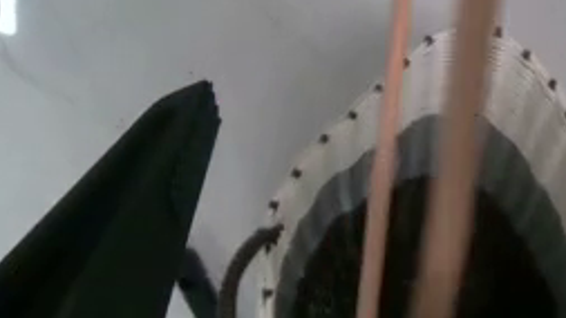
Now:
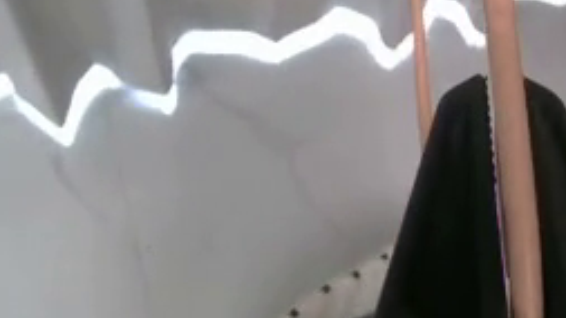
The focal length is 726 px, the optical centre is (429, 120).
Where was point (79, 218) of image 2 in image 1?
[52, 108]
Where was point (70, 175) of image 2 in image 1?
[21, 64]
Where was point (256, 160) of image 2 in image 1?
[218, 1]
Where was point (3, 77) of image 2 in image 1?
out of view
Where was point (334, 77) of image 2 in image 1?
out of view
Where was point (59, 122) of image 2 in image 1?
out of view
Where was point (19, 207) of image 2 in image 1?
out of view
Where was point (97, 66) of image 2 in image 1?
out of view
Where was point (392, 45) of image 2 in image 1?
out of view
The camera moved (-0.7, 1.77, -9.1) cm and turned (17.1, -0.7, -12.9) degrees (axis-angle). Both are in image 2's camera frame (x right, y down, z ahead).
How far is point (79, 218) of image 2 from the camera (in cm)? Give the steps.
Same point in image 1: (52, 108)
Lens distortion: small
Corrected for the turn = (52, 108) rotated by (-17.1, 0.7, 12.9) degrees = (43, 241)
Shift in x = 43 - 79 = -36 px
Pixels from centre = 43 - 429 = -386 px
Depth = (focal length * move right - pixels from centre * move ahead) / shift = (726 * (-0.7) - (-386) * (-9.1)) / (-36) = (-508.2 - 3512.6) / (-36) = -4020.8 / (-36) = 111.7 cm
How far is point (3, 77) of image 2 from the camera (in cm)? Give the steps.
Same point in image 1: out of view, so can't triangulate
Depth ~ 114.1 cm
